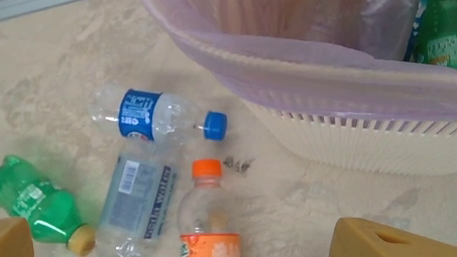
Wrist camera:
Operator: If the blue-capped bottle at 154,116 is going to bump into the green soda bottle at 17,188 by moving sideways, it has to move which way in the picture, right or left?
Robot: left
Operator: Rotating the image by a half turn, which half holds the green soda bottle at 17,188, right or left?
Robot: right
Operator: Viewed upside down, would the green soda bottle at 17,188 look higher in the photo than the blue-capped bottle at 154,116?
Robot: yes
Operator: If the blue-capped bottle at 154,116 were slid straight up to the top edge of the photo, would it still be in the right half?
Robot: no
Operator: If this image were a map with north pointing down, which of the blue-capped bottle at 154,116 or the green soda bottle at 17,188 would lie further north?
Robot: the green soda bottle
